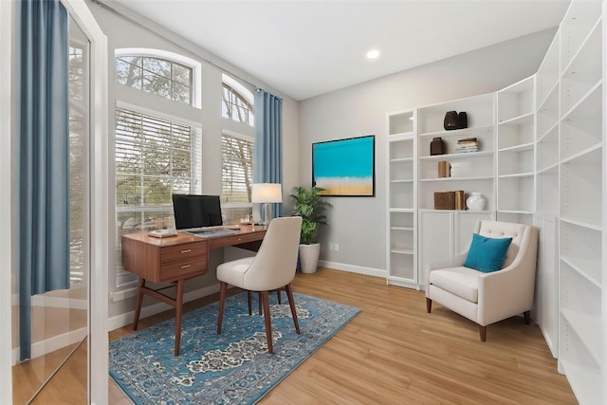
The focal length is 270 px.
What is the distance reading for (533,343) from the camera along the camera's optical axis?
6.61 ft

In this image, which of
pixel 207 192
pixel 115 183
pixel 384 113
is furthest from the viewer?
pixel 384 113

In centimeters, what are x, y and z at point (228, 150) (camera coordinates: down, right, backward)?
(-67, -97, -342)

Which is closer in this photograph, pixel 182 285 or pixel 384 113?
pixel 182 285

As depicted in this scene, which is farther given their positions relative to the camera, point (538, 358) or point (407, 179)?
point (407, 179)

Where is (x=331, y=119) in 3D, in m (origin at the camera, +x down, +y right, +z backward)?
(-1.32, 0.44, -4.20)

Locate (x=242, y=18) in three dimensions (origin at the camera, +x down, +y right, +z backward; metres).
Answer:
(-1.71, -0.57, -2.47)

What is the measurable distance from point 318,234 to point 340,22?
2.91 m

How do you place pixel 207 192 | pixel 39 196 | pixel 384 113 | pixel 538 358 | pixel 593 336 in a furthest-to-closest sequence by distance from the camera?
pixel 384 113 > pixel 207 192 > pixel 538 358 > pixel 593 336 > pixel 39 196

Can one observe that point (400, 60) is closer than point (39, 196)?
No

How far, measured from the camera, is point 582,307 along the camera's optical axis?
1632 millimetres

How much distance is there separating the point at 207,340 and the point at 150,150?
5.96 ft

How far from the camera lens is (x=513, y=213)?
2756mm

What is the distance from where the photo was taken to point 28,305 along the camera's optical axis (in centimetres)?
85

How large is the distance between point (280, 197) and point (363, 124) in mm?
1680

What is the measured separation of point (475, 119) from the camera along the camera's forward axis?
3.06 metres

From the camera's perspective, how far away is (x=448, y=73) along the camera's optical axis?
3.25 metres

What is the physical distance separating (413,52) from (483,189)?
1768 mm

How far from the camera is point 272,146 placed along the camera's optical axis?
388 cm

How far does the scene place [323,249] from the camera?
4297 millimetres

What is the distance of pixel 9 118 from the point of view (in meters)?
0.64

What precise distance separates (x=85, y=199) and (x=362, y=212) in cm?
329

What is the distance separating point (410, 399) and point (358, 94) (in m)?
3.64
